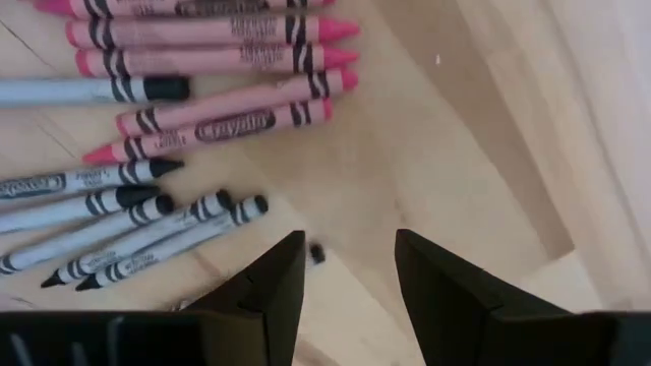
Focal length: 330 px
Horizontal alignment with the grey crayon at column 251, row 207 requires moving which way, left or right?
Left
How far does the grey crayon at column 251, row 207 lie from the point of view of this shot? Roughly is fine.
Approximately 0.13m
